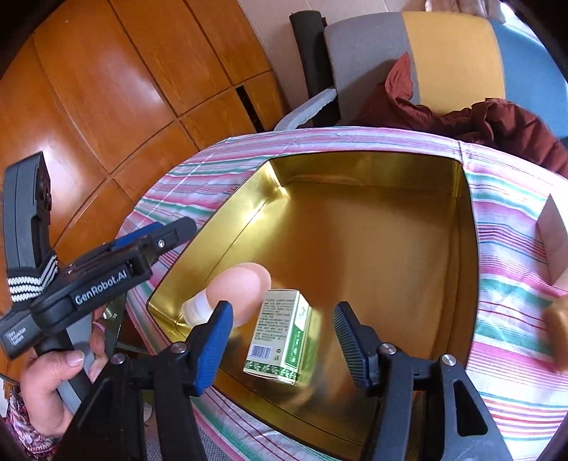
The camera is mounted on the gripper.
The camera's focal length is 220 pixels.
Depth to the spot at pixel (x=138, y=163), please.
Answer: 67.8 centimetres
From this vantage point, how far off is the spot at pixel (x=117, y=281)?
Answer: 8.6 centimetres
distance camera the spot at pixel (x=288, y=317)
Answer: 15.4 centimetres
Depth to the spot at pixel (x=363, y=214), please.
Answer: 23.6 centimetres
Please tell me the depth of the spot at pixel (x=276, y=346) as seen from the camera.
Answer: 14.2 centimetres
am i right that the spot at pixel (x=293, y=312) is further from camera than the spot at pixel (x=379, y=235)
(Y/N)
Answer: N
